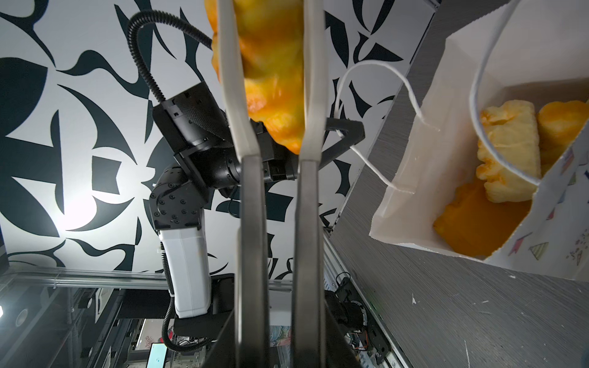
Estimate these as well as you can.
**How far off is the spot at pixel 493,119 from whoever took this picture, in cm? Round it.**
Around 25 cm

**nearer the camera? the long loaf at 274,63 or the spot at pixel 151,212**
The long loaf at 274,63

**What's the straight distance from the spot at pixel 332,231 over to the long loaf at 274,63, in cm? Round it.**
Around 72 cm

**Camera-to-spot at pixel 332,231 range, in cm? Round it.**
Around 75 cm

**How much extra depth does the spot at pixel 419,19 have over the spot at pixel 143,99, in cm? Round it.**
Around 8 cm

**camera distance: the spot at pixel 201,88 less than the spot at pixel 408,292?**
Yes

